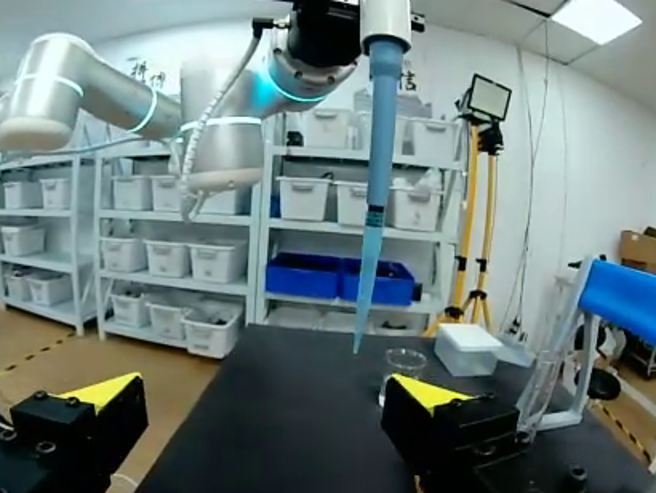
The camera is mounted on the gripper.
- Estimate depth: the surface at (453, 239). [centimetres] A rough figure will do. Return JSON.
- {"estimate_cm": 188}
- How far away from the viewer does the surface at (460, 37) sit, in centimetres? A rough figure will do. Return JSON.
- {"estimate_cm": 226}
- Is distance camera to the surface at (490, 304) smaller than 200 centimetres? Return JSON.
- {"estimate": false}
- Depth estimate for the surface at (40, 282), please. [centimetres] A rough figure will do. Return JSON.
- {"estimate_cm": 203}
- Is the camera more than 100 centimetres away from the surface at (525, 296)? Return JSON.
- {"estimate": true}
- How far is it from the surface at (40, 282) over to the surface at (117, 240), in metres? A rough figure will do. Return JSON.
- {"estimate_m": 1.03}
